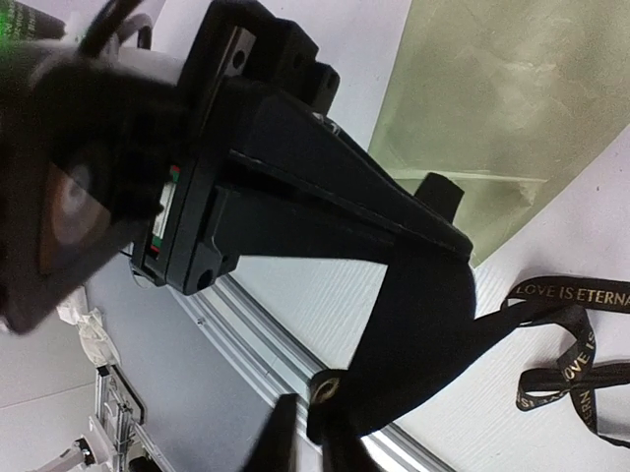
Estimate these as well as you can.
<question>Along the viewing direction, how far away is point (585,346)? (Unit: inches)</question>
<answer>7.5 inches</answer>
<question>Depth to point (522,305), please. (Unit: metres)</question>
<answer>0.223 metres</answer>
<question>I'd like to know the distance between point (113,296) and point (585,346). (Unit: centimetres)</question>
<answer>76.6 centimetres</answer>
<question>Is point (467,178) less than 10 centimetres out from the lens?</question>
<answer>no</answer>
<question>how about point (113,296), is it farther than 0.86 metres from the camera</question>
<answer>no</answer>
